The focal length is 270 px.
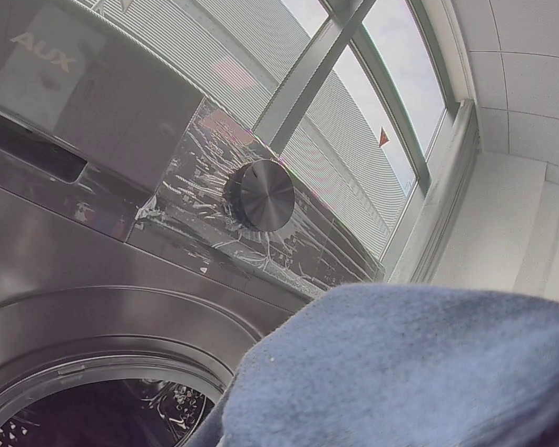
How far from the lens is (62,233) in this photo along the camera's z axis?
0.14 m

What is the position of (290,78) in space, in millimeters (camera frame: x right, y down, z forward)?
(50, -622, 1134)

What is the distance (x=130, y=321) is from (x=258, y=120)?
41.52 inches

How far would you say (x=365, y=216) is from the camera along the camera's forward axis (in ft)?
6.02

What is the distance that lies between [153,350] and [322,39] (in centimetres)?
138.3

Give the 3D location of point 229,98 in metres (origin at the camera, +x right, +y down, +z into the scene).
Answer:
(-0.194, -0.515, 1.080)

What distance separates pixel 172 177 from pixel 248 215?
6.5 cm

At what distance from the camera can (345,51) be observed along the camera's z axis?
1356mm

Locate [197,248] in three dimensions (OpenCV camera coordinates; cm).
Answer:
(-6.2, 1.8, 20.1)

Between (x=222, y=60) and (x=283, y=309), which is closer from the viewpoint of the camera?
(x=283, y=309)

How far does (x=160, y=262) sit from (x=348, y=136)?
1.51 m

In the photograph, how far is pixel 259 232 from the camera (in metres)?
0.23

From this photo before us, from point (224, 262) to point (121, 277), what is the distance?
0.268ft

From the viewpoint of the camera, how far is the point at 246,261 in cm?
23.2

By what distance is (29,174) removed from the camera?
0.12 meters

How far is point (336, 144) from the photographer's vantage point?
1.48 m

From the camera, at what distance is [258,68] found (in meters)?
1.13

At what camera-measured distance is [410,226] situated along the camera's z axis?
2.02 metres

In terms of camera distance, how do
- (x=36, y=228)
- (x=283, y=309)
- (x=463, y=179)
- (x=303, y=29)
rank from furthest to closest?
(x=463, y=179) → (x=303, y=29) → (x=283, y=309) → (x=36, y=228)

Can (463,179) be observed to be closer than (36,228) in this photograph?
No

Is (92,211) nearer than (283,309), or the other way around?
(92,211)

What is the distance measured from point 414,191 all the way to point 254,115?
1552 mm

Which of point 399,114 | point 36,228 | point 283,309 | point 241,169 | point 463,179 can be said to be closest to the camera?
point 36,228
